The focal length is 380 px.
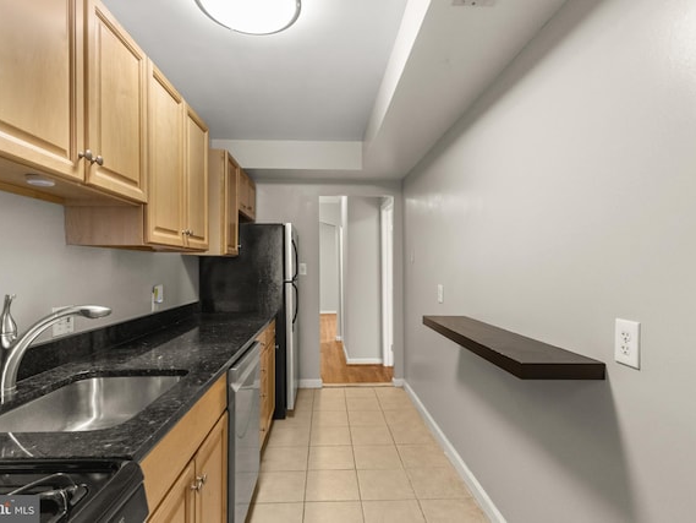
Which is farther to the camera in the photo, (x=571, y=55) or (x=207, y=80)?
(x=207, y=80)

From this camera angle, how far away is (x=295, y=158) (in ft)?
11.8

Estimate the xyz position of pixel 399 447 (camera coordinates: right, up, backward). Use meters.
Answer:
(0.37, -1.34, -2.70)

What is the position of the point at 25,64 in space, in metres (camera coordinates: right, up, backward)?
(-0.84, 0.51, -0.97)

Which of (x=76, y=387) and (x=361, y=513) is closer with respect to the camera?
(x=76, y=387)

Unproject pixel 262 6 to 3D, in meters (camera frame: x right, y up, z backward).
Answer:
(-0.37, 1.09, -1.61)

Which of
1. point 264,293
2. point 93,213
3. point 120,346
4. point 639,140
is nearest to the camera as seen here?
point 639,140

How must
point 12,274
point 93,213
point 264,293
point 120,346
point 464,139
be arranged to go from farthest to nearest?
point 264,293, point 464,139, point 120,346, point 93,213, point 12,274

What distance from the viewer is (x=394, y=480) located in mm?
2293

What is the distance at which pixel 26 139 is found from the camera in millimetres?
964

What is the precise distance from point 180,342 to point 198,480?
36.2 inches

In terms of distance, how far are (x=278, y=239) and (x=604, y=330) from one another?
2.58 meters

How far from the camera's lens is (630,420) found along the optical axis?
1.07 m

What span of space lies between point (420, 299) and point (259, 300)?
142 cm

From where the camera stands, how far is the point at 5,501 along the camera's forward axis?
61 cm

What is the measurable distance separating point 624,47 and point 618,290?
716 mm

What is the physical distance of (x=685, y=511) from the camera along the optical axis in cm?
91

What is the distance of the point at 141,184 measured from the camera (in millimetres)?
1564

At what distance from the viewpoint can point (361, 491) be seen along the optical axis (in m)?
2.18

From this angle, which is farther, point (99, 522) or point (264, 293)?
point (264, 293)

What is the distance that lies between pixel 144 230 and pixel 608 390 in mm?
1825

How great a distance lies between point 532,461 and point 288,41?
2.33 metres

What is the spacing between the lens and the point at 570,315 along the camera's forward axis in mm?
1329
